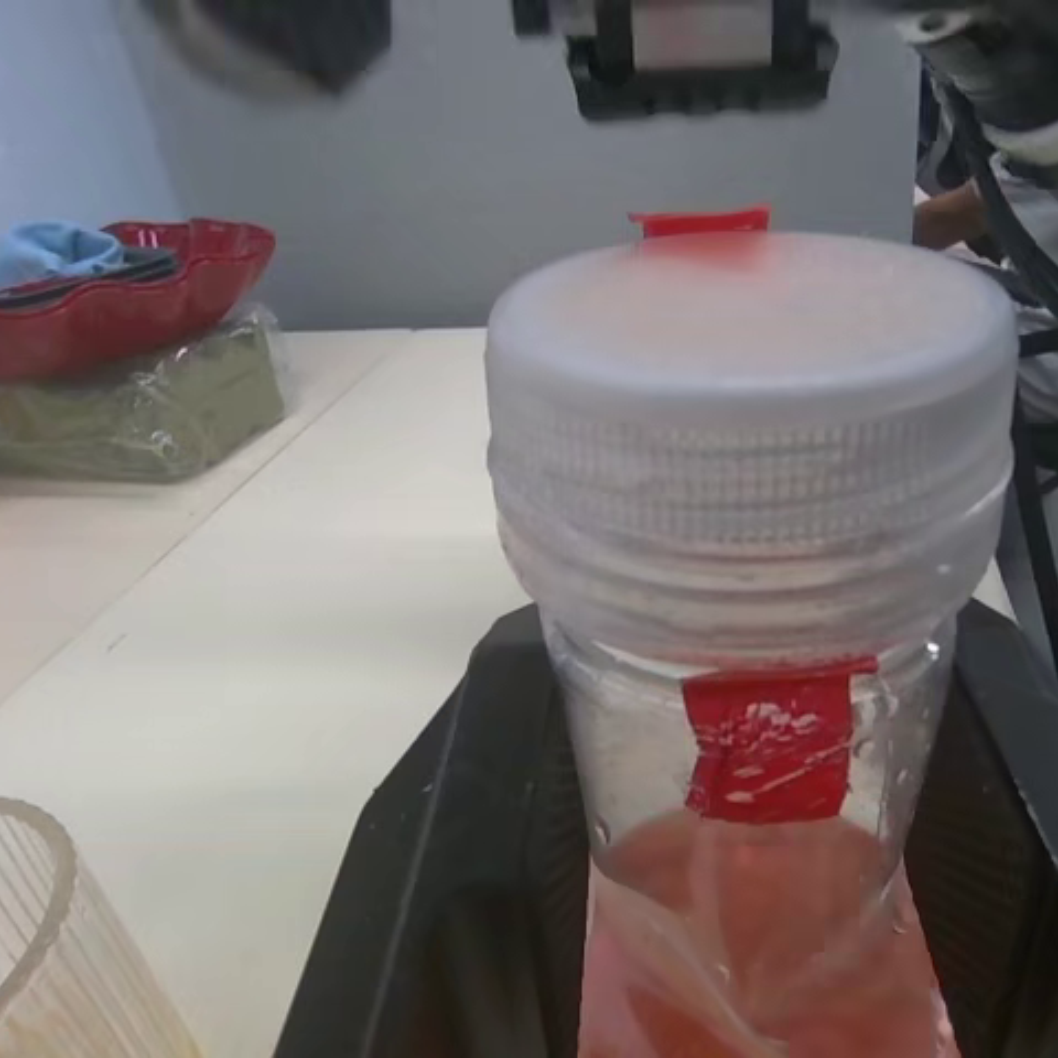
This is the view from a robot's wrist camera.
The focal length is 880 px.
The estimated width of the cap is thirty-five millimetres.
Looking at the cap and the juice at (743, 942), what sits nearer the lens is the cap.
